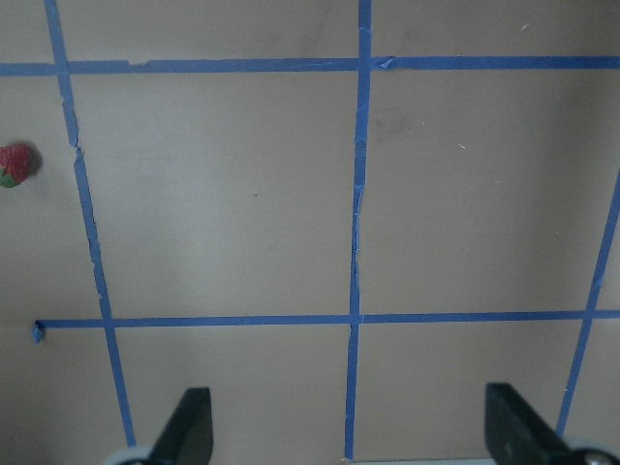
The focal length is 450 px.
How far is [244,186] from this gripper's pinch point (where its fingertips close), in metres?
0.267

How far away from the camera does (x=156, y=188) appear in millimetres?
396

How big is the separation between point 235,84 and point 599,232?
357 mm

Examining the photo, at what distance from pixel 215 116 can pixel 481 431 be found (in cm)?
44.0

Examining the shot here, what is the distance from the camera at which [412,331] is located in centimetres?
45.6

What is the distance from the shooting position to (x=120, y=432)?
0.495 metres

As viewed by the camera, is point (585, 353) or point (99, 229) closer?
point (99, 229)

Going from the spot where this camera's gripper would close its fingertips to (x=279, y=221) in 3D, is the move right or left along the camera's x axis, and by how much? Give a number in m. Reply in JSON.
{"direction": "left", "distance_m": 0.041}

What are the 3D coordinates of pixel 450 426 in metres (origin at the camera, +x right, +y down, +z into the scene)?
(0.156, 0.216, 0.502)

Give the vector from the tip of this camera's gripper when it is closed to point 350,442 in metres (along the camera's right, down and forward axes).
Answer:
(0.032, 0.177, 0.347)

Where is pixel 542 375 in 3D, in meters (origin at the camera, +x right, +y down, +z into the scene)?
(0.247, 0.151, 0.479)

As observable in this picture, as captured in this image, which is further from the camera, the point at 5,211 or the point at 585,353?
the point at 585,353

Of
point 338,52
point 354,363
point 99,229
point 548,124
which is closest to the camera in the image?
point 338,52

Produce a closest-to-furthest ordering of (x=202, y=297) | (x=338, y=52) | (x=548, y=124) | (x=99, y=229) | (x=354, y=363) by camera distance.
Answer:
1. (x=338, y=52)
2. (x=548, y=124)
3. (x=99, y=229)
4. (x=202, y=297)
5. (x=354, y=363)

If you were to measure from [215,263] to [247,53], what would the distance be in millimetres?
187

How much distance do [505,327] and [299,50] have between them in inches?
13.10

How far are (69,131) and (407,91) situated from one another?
0.933 ft

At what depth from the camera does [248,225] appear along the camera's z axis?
0.411 meters

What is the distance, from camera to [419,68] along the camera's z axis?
1.199 ft

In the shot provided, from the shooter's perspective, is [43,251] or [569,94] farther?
[43,251]

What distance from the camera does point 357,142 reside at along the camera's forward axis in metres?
0.386

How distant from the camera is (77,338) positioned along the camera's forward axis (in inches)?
17.70

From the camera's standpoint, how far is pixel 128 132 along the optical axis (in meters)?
0.378

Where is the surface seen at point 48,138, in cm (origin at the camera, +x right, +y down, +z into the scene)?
(-22.1, -8.1, 37.8)

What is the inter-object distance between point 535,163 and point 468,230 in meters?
0.081

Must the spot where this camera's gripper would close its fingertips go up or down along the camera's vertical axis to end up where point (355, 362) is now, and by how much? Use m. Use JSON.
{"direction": "down", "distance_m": 0.076}

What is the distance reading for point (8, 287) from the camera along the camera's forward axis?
1.401ft
